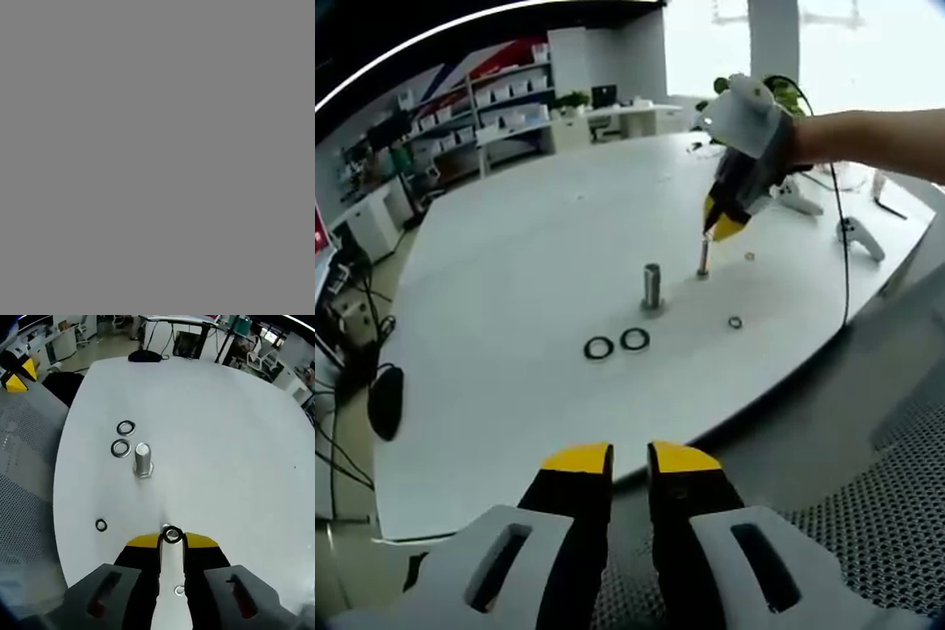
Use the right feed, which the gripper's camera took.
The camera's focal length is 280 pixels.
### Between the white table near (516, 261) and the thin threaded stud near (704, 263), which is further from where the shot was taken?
the white table

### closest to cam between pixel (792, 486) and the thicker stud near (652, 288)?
pixel (792, 486)

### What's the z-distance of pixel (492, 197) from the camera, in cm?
about 75.0 cm

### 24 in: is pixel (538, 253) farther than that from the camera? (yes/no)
no

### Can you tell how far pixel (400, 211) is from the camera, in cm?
about 275.2 cm

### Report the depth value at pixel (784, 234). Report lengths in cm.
about 48.6 cm

